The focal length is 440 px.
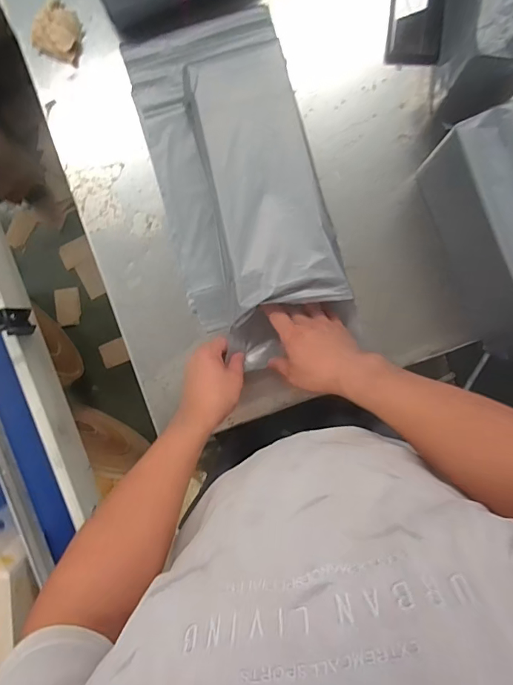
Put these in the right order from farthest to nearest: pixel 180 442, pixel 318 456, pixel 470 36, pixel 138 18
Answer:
pixel 138 18 → pixel 470 36 → pixel 180 442 → pixel 318 456

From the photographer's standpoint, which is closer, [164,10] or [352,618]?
[352,618]

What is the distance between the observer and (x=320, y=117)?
0.677 meters

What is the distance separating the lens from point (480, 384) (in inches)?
60.66

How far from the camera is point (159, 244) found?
674 millimetres

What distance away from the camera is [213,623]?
24.5 centimetres

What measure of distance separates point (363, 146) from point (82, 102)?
44.0 centimetres

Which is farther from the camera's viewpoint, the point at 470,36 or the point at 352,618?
the point at 470,36

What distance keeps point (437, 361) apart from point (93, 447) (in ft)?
3.648

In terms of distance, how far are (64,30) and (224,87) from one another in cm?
29.9

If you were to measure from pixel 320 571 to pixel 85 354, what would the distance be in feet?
4.539

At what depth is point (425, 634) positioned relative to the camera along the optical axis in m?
0.206

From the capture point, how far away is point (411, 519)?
285 mm

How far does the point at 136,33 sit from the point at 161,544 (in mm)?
718

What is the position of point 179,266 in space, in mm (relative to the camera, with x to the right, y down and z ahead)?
(-118, -116, 669)

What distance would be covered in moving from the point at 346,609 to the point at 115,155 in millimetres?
672

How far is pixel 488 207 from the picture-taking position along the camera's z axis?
0.537m

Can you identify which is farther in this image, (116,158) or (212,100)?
(116,158)

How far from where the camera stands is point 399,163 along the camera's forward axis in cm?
67.5

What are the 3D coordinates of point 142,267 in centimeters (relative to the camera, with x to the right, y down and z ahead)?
(-17.6, -11.5, 67.3)

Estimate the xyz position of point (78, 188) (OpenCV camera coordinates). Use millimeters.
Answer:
(-275, -238, 673)

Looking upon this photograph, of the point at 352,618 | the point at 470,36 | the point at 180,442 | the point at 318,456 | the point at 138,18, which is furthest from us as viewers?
the point at 138,18

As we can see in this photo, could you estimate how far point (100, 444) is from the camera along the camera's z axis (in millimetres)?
1193
